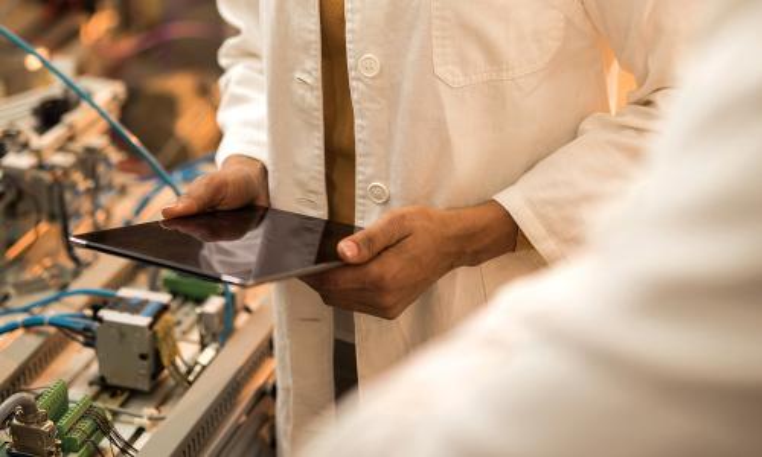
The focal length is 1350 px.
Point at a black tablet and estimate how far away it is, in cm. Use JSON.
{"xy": [229, 244], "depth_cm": 113.1}
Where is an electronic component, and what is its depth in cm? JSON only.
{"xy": [130, 343], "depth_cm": 127.3}
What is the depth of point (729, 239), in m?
0.69
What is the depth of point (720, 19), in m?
0.71
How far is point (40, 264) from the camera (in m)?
1.47
